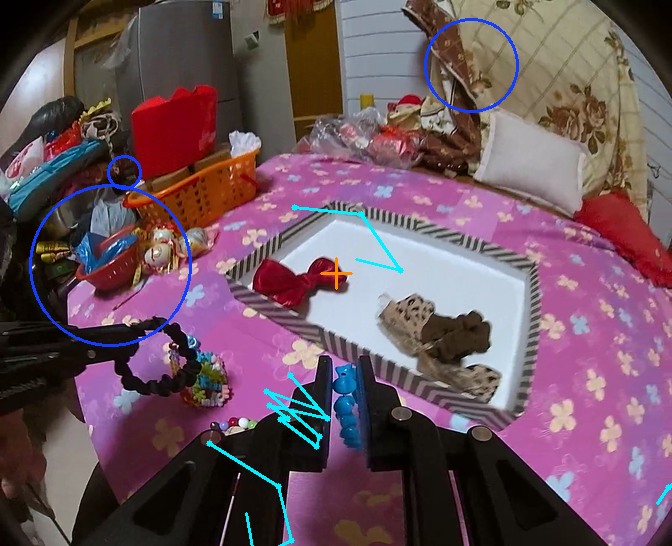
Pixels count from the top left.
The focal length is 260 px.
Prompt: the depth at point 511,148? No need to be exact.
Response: Around 63 centimetres

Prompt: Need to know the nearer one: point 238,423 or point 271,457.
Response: Point 271,457

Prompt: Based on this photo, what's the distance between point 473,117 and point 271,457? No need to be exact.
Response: Around 105 centimetres

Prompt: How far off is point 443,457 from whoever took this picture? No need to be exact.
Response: Around 6 centimetres

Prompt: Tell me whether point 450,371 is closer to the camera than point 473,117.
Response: Yep

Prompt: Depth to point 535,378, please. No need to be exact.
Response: Around 19 centimetres

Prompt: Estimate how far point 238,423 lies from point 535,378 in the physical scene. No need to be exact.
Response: Around 28 centimetres

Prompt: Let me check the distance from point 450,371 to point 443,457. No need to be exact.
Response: Around 14 centimetres

